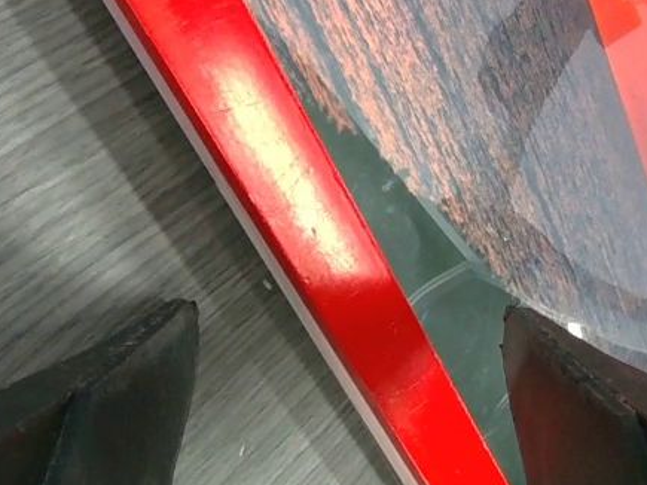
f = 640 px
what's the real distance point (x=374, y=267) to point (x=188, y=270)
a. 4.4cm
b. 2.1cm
a. 4.4cm
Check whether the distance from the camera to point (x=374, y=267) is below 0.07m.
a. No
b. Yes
a. No
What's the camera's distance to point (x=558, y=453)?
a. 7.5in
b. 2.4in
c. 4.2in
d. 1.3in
c. 4.2in
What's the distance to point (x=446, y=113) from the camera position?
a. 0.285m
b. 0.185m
b. 0.185m
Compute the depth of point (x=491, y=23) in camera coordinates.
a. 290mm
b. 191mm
b. 191mm
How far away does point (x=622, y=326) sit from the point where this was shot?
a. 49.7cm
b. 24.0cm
b. 24.0cm
